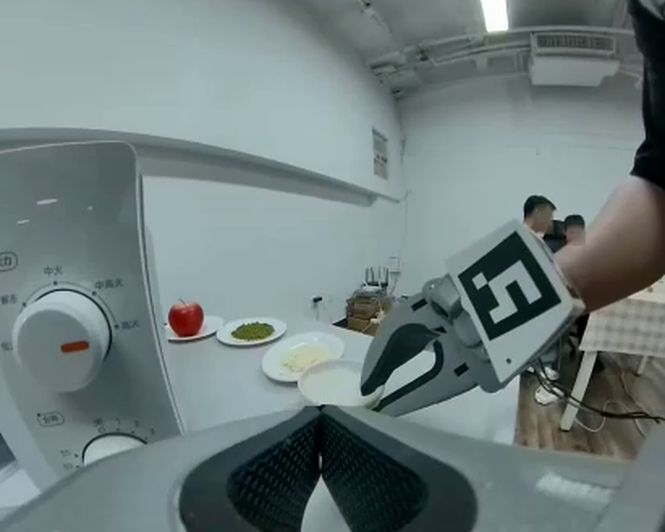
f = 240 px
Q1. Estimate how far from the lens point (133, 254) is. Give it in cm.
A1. Depth: 9.1 centimetres.

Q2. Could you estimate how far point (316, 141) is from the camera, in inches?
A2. Roughly 74.0 inches.

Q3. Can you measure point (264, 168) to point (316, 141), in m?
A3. Around 0.527 metres, point to point.

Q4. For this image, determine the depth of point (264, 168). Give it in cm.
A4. About 164.3 centimetres.

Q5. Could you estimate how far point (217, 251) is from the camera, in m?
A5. Maybe 1.401 metres.

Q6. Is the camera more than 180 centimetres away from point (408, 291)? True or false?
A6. true

